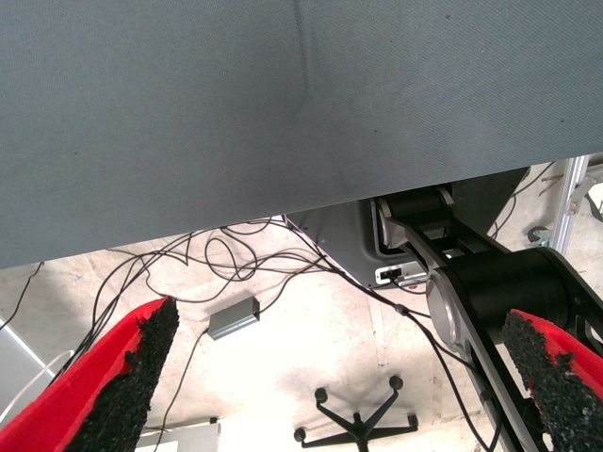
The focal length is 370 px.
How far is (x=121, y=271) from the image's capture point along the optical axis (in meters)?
1.310

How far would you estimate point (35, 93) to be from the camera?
0.572 ft

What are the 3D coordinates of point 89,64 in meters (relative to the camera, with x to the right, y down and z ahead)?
(-0.102, -0.078, 0.170)

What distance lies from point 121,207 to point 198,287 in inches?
49.37

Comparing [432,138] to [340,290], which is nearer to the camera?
[432,138]

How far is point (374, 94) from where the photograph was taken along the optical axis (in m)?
0.191

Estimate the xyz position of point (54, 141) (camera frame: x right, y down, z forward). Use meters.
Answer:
(-0.131, -0.046, 0.187)

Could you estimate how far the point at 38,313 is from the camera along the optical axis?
138.7 centimetres

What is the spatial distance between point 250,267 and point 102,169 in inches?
46.75

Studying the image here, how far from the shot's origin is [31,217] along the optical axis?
210 millimetres

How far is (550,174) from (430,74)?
131.0cm

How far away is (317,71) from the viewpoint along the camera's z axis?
182 millimetres

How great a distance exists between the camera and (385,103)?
194 millimetres

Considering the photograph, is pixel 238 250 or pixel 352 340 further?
pixel 352 340

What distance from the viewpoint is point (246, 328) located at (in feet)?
4.981

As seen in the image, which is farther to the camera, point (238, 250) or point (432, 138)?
point (238, 250)

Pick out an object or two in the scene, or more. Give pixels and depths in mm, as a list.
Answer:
- grey box [233, 317]: 1429 mm

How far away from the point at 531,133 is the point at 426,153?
2.48 inches
